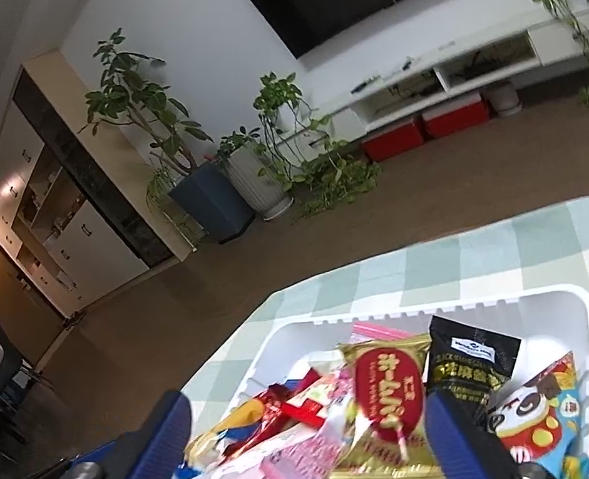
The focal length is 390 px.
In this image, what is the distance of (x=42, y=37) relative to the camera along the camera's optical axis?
2.356 metres

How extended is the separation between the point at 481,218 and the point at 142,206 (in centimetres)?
264.8

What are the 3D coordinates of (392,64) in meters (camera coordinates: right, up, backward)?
(0.545, 1.026, -1.988)

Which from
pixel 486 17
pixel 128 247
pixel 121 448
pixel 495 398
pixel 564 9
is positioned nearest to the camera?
pixel 121 448

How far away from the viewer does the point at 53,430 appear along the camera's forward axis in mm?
2170

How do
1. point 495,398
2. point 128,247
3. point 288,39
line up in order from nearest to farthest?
point 495,398 < point 288,39 < point 128,247

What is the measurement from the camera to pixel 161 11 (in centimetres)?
215.4

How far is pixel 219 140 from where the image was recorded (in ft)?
8.669

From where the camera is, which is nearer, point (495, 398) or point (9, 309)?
point (495, 398)

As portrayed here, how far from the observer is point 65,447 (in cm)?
184.7

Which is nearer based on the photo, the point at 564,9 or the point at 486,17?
the point at 564,9

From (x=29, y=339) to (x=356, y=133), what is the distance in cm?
481.2

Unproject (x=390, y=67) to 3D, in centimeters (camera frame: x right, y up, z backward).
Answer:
(53.6, 101.1, -200.3)

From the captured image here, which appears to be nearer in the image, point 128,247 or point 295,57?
point 295,57

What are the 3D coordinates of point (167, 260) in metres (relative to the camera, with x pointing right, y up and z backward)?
(-1.170, -0.170, -3.377)

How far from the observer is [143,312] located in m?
2.729

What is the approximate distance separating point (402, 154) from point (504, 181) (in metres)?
0.825

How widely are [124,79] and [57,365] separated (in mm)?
2956

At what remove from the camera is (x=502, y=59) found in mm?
1662

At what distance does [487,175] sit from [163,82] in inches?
87.83

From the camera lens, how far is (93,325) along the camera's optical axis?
11.641 feet

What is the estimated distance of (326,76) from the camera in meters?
2.161

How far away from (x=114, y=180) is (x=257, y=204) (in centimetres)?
132.3
